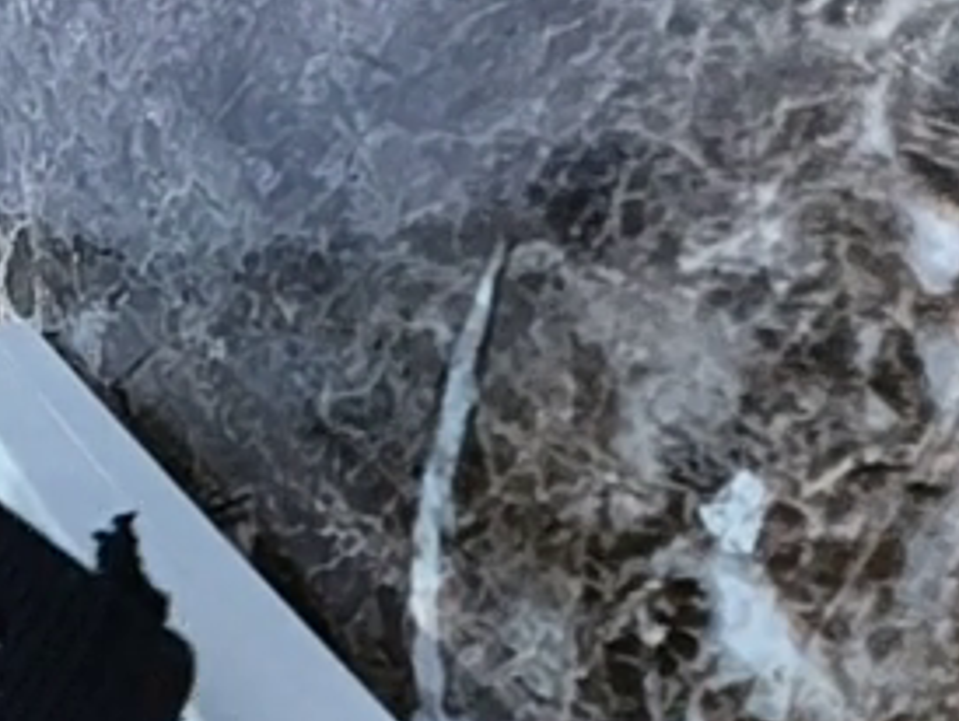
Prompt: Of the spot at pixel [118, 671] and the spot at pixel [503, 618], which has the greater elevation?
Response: The spot at pixel [118, 671].

